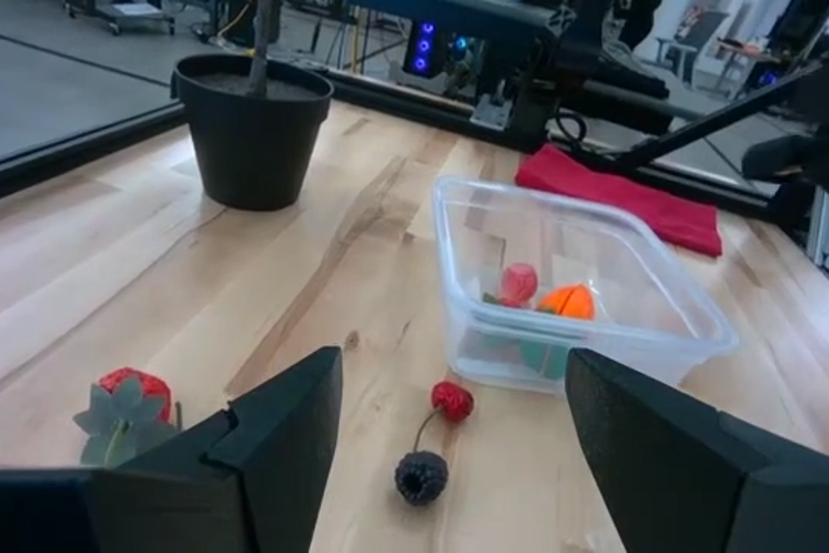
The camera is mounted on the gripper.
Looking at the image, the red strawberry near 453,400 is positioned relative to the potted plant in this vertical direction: down.
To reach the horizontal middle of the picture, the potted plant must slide right.
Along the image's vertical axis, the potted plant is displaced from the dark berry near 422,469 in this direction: up.
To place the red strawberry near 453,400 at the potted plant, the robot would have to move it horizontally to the left in the image.
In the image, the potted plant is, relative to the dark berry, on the left.
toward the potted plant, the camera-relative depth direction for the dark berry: farther
